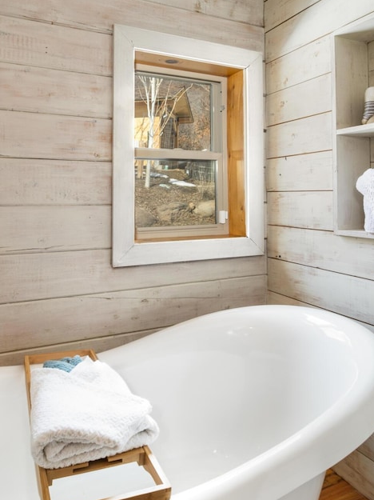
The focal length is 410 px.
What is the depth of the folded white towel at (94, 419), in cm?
87.1
